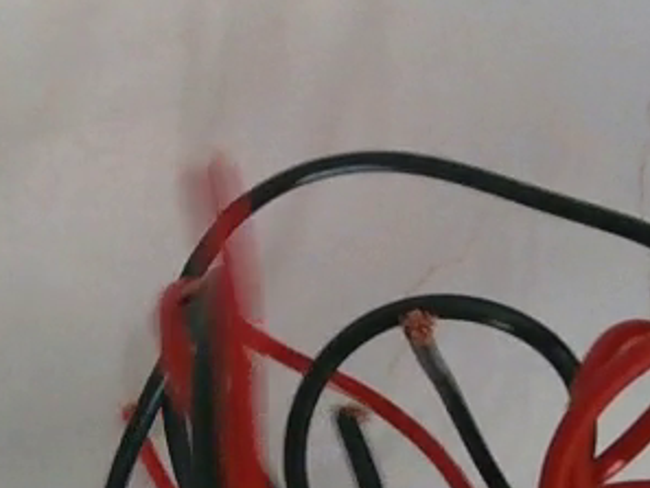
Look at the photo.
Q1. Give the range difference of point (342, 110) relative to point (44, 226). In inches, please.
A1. 2.1

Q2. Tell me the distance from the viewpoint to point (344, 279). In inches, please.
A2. 8.1

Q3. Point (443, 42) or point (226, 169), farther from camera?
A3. point (443, 42)

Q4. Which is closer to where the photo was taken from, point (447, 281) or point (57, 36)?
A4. point (57, 36)

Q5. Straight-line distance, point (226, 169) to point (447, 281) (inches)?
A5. 2.7

